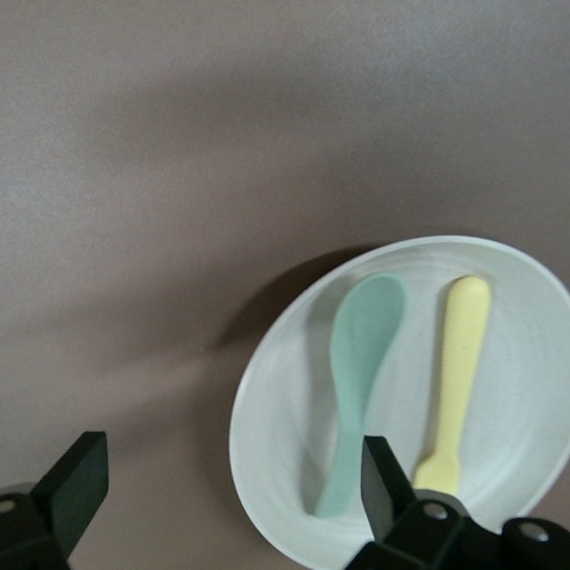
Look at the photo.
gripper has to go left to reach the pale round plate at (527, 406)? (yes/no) no
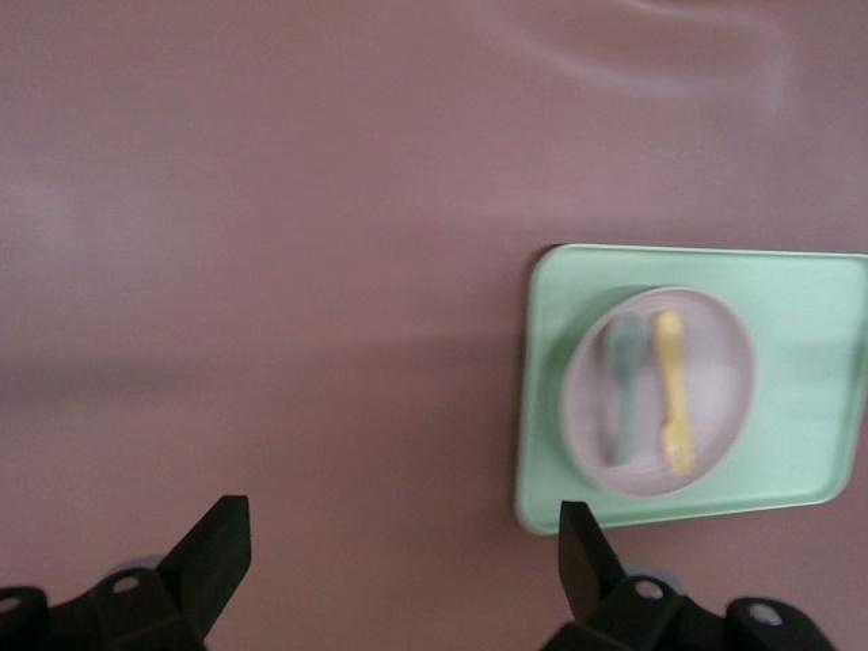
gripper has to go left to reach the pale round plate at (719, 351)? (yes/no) no
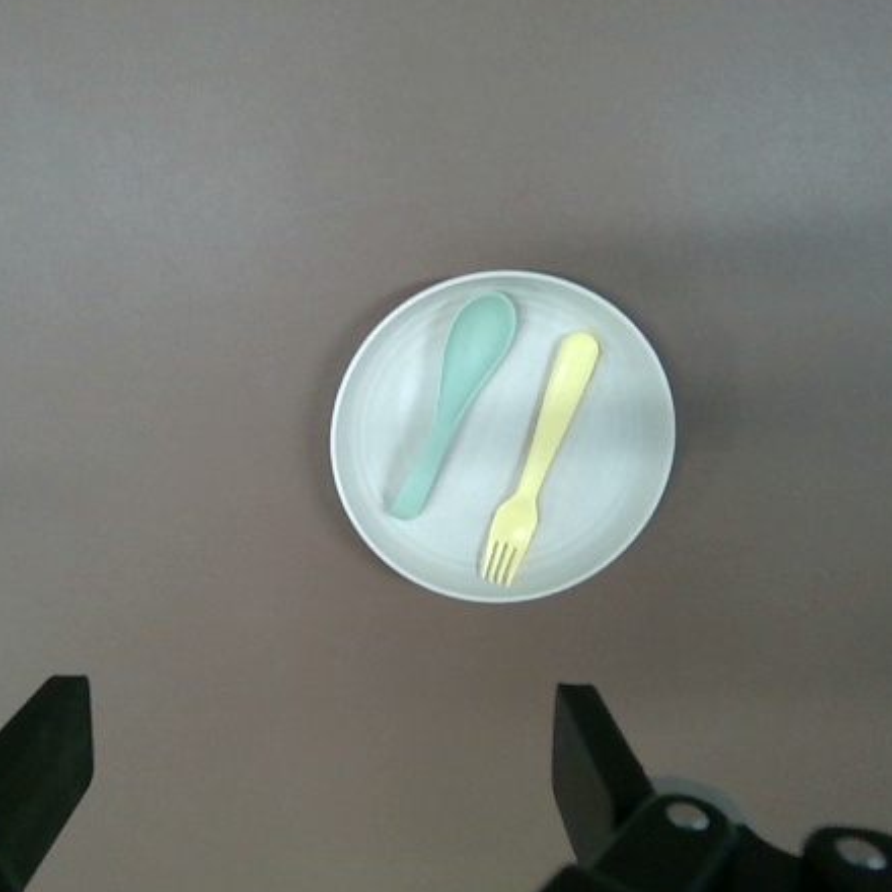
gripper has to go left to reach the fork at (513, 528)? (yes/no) no
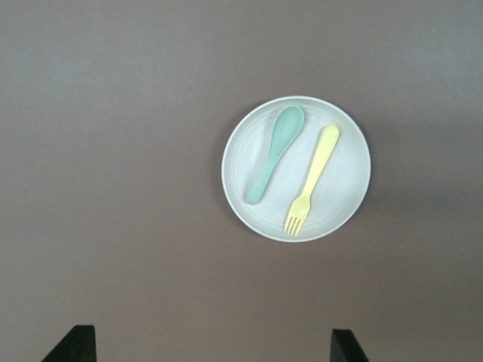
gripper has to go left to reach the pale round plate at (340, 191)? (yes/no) no
